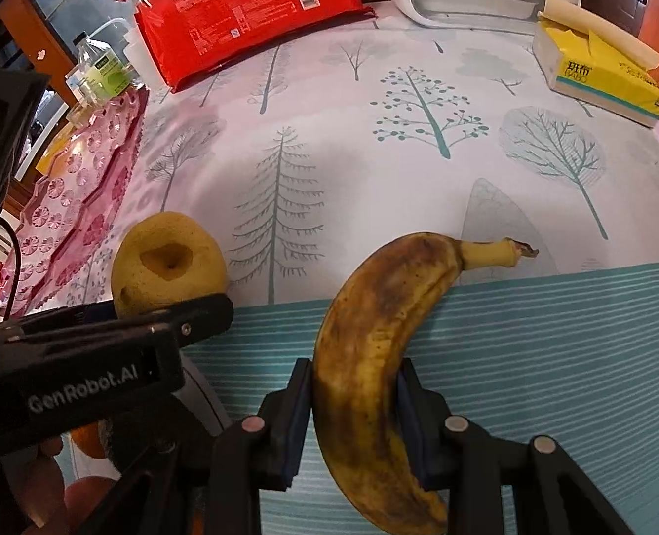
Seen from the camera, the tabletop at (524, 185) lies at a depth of 15.7 cm.
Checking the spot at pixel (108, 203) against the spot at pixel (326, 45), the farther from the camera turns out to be the spot at pixel (326, 45).
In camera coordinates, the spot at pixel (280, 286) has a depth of 16.8 cm.
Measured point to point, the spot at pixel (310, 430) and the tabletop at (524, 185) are 18.9 cm apart.
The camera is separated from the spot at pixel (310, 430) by 13.1 cm.
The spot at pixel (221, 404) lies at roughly 14.7 cm from the camera.
